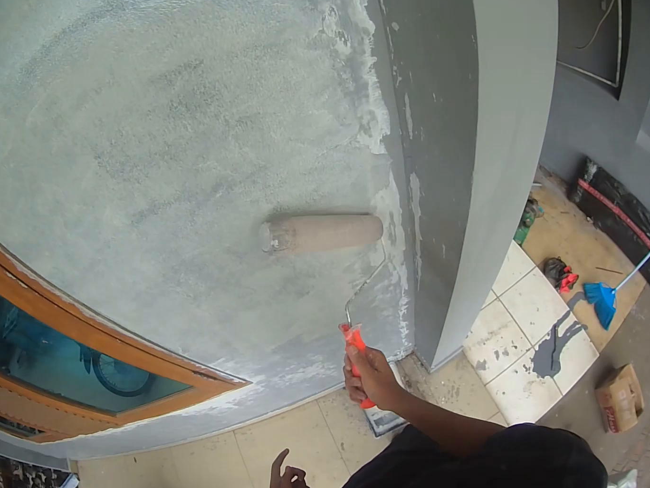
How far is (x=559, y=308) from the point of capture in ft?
4.454

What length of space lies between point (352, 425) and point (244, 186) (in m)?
1.423

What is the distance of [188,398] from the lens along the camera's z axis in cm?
90.4

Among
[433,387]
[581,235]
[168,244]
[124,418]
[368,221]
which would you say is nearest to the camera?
[168,244]

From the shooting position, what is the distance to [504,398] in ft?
3.980

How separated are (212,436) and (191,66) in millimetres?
1843

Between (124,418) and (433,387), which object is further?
(433,387)

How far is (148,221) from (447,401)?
1550mm

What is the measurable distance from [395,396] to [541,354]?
4.849 ft

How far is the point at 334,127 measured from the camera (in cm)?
39.8

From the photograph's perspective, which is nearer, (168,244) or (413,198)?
(168,244)

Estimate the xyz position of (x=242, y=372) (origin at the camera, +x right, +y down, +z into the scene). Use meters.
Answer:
(-0.271, 0.423, 0.871)

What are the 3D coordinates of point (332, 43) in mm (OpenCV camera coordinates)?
(12, -251, 304)

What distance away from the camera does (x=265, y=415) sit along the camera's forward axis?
4.628 ft

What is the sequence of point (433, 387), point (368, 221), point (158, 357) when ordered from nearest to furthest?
1. point (368, 221)
2. point (158, 357)
3. point (433, 387)

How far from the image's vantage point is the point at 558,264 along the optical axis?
1446 millimetres

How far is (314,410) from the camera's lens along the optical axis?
141.5cm

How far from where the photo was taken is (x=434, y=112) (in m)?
0.334

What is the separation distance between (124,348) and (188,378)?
10.33 inches

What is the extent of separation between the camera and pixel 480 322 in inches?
58.91

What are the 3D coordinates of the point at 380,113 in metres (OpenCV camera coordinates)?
(0.085, -0.198, 0.407)

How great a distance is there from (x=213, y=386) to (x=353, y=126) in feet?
3.041

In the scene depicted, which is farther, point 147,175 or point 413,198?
point 413,198
